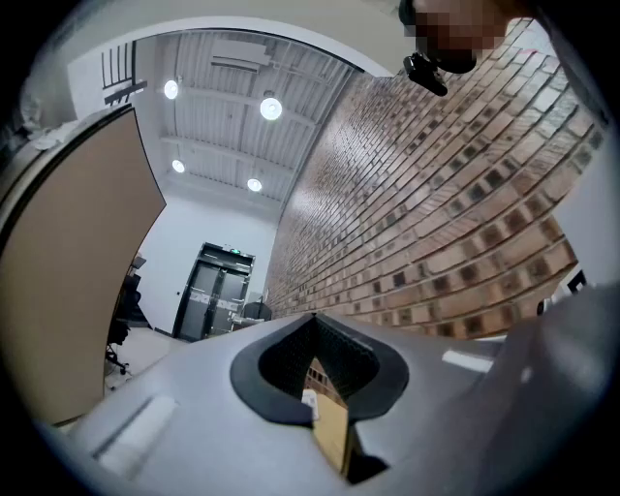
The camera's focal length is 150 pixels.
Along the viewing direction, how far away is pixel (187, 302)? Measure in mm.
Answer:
3366 mm
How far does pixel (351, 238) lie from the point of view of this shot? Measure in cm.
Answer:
77.1 cm
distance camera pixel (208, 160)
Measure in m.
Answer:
4.339 m
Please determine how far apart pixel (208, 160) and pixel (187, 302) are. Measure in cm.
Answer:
496.7 cm
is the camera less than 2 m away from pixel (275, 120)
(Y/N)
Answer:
N
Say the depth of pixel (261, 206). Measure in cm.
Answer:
576.3 cm
